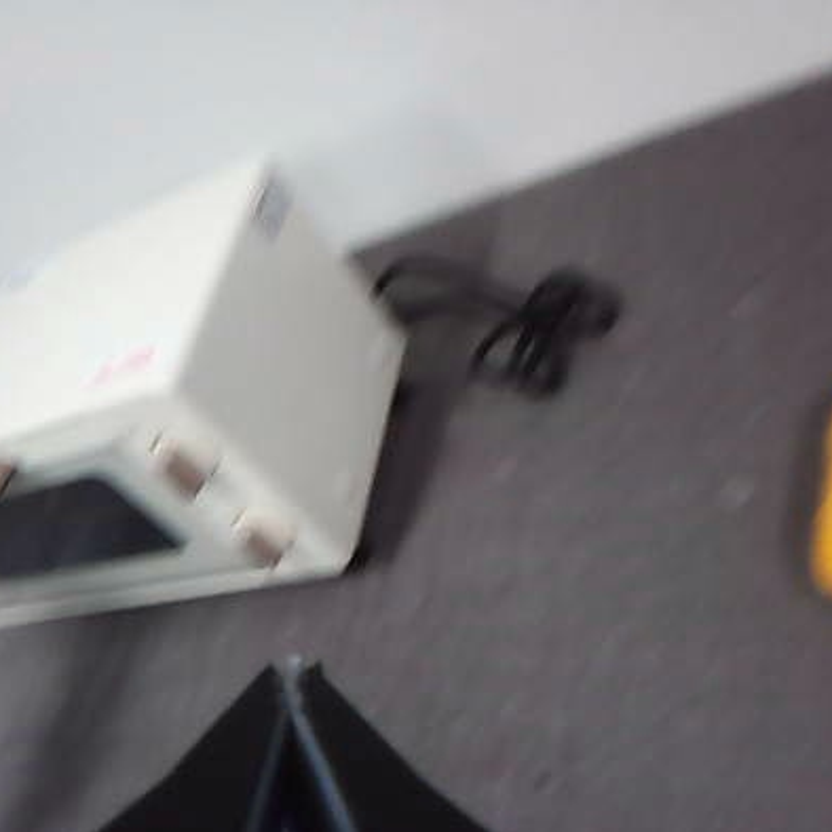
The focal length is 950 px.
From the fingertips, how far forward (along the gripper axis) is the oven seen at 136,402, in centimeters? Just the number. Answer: 36.1
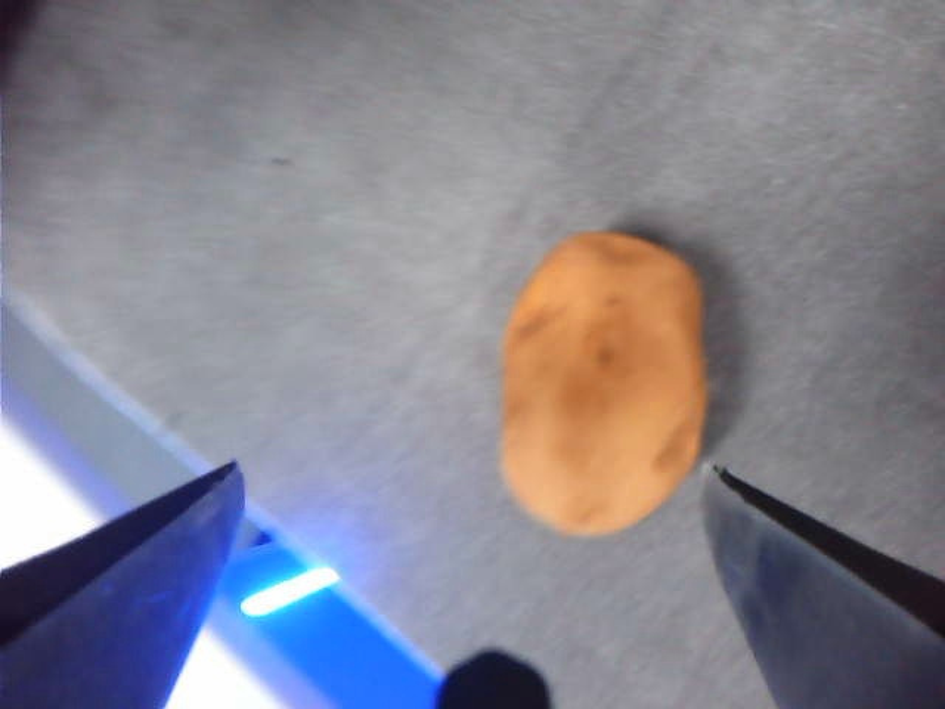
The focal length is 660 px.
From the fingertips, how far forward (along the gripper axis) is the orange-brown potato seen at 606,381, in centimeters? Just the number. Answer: 5.6
